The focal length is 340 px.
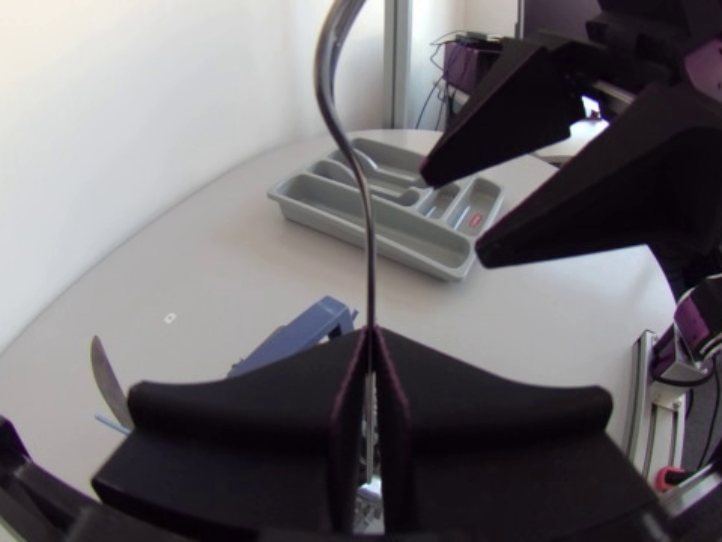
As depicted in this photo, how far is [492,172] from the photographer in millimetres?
716

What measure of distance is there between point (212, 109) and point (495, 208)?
629 millimetres

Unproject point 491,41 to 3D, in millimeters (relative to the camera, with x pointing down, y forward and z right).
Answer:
(-865, 1013, 495)

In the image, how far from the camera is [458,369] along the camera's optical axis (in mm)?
63

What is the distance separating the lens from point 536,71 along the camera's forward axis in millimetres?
108

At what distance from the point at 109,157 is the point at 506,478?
71.1 centimetres

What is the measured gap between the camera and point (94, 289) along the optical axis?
48.3 centimetres

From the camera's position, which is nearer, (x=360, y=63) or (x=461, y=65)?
(x=360, y=63)

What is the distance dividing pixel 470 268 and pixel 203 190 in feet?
1.912

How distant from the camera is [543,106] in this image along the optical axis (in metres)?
0.118

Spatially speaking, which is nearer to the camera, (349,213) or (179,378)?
(179,378)

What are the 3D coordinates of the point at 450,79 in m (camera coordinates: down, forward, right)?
(-0.782, 1.204, 0.366)

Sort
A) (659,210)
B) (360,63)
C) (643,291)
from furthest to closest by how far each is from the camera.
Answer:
(360,63) → (643,291) → (659,210)

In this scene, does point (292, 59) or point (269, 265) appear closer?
point (269, 265)

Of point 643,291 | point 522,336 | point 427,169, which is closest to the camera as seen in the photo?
point 427,169

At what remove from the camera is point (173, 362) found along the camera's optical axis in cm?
39.5

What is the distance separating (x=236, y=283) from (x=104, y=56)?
48.7 centimetres

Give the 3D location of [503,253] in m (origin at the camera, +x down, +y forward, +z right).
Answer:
(-0.004, 0.089, 0.039)

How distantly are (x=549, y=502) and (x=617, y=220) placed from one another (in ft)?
0.260

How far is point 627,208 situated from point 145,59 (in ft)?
2.385

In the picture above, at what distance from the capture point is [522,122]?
0.123m

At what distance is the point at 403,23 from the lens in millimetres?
697

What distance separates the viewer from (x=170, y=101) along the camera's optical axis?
1.814 feet
